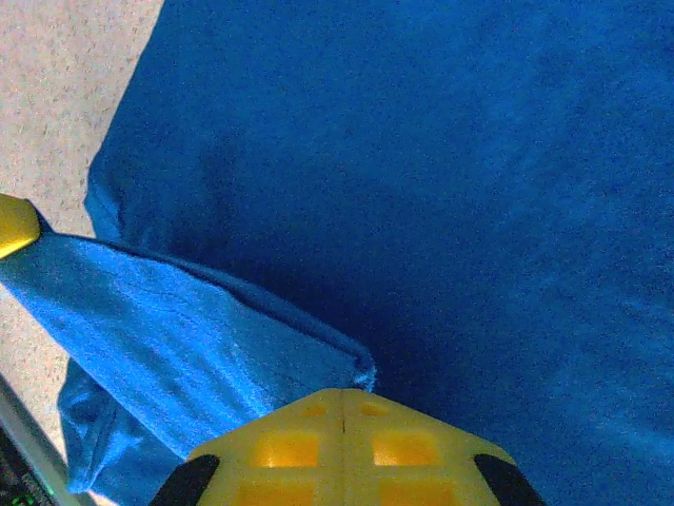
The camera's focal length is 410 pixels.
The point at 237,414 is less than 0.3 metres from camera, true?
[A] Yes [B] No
A
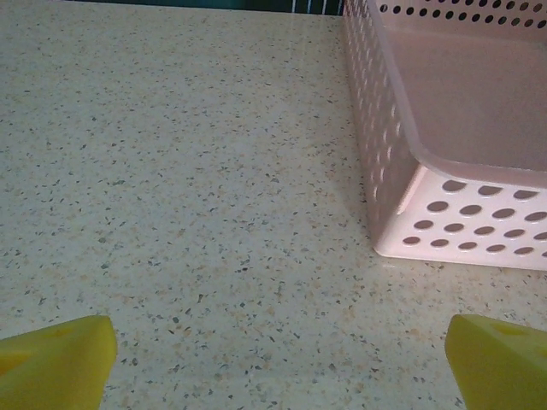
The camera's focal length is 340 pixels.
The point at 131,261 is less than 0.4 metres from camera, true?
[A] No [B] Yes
B
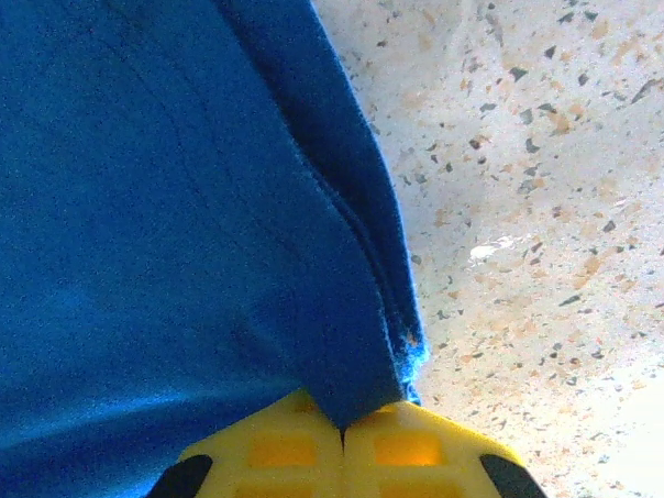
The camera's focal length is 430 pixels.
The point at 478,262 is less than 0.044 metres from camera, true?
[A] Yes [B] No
B
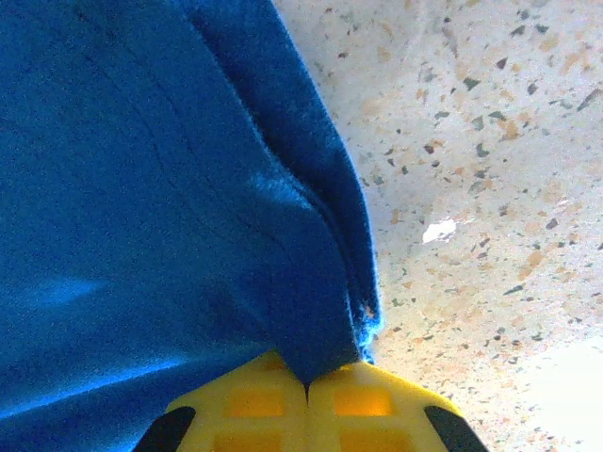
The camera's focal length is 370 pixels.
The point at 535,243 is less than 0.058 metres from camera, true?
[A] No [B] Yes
A
